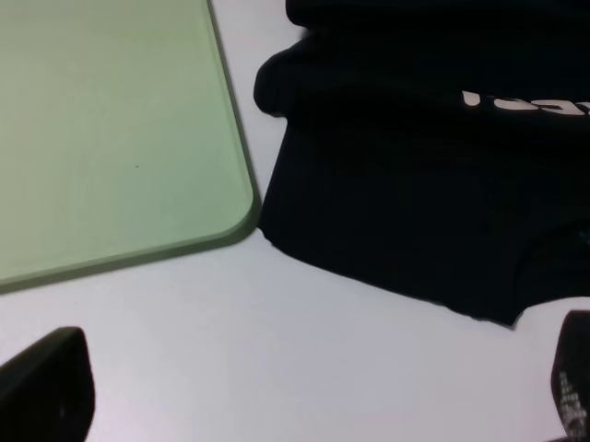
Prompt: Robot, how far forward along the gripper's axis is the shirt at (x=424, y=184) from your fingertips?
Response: 11.6 in

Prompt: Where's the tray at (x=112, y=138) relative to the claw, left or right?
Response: left

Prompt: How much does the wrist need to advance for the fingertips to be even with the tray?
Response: 12.8 in

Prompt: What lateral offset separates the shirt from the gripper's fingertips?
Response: right by 3.6 in

